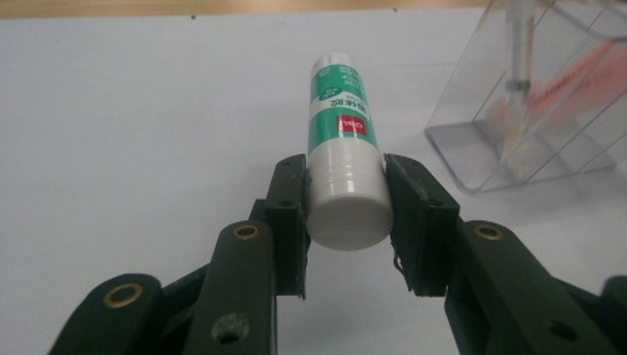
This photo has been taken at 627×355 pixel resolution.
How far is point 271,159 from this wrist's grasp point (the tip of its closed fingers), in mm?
92

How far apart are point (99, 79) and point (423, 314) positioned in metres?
0.253

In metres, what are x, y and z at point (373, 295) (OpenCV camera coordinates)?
(0.028, 0.055, 0.151)

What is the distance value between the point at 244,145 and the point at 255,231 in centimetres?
13.4

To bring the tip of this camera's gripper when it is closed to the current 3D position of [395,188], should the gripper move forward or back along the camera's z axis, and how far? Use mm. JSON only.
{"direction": "back", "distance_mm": 23}

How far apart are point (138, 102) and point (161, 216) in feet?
0.310

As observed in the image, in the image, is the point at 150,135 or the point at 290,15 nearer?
the point at 150,135

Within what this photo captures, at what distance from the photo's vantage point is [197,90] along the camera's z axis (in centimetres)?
22.7

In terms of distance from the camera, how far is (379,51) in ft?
0.929

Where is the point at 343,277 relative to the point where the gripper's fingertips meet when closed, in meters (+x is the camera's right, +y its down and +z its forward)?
(0.005, 0.046, 0.044)

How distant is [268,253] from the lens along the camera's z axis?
0.065 meters

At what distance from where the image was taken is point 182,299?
6.5 centimetres

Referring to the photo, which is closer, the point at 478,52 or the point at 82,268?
the point at 82,268

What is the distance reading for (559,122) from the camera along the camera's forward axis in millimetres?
150

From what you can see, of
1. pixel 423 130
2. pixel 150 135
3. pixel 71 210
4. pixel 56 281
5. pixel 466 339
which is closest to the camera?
pixel 466 339

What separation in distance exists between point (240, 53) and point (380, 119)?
0.414 ft

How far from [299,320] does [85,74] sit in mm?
223

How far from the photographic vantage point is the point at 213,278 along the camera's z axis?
0.188 ft

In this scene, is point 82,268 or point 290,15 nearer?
point 82,268

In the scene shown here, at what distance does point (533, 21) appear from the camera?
0.148 meters

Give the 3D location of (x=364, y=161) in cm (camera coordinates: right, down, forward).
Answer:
(1.4, -0.4, 8.6)

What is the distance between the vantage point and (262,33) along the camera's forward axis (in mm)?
282

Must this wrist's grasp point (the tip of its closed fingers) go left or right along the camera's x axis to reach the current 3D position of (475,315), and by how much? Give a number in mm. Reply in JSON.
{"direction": "right", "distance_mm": 24}

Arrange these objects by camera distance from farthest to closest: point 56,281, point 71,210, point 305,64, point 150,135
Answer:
point 305,64
point 150,135
point 71,210
point 56,281

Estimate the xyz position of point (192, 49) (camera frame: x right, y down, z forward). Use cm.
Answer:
(-9.7, -10.3, 25.7)

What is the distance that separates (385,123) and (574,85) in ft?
0.364

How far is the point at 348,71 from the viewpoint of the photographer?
128 mm
